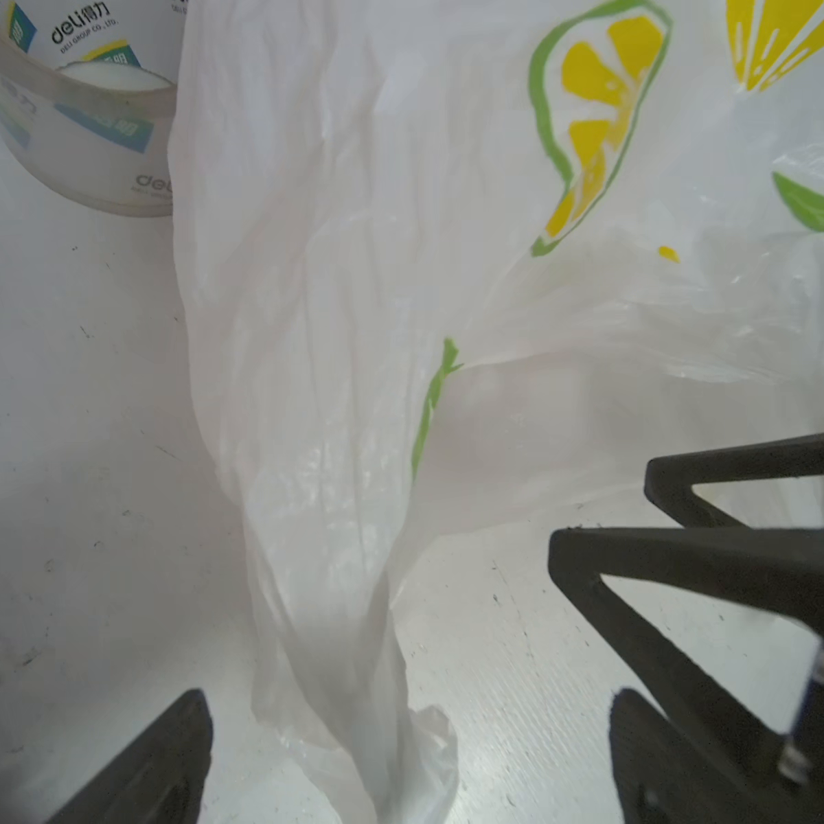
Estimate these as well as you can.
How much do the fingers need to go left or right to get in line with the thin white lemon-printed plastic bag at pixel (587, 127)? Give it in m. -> 0.049 meters to the right.
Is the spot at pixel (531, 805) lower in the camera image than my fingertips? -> Yes.
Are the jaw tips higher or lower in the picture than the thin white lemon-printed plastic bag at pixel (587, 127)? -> Lower.
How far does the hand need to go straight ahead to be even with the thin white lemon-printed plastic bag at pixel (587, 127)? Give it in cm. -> 7.0 centimeters.
